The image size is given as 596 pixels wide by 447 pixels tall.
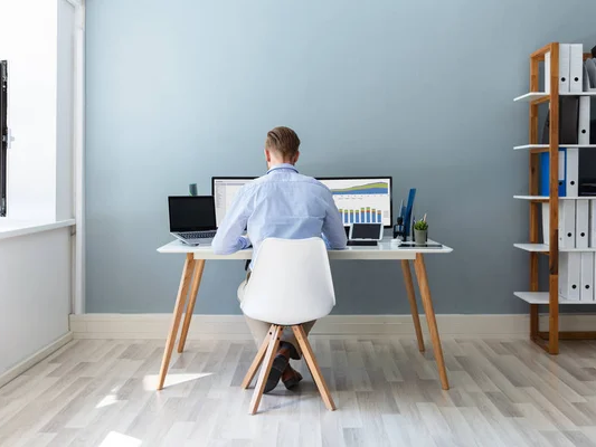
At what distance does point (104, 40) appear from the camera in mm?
4296

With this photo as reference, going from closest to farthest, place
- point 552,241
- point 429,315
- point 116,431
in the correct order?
point 116,431
point 429,315
point 552,241

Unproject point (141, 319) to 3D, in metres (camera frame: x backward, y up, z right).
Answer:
(-4.35, -0.62, -1.02)

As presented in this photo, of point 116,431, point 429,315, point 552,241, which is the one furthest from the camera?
point 552,241

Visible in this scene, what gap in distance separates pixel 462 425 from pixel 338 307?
166 centimetres

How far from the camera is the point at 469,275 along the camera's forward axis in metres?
4.34

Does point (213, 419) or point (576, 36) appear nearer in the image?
point (213, 419)

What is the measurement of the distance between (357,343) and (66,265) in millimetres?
1902

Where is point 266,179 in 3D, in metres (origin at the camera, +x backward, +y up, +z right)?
(-3.11, 0.21, -0.15)

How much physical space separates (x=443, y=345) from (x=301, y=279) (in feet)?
5.31

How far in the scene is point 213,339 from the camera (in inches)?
171

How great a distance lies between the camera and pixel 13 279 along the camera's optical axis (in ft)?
11.5

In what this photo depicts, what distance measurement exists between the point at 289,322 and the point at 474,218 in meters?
1.85

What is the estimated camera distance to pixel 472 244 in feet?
14.2

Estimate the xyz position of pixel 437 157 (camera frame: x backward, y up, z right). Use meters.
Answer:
(-4.29, 0.43, 0.90)

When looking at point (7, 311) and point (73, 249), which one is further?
point (73, 249)

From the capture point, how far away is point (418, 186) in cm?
431

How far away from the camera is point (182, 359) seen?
3860 mm

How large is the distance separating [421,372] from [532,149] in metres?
1.64

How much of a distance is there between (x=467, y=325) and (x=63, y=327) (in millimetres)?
2582

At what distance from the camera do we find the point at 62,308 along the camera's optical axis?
4186mm

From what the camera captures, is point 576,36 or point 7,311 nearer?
point 7,311

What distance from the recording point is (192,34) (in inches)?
168
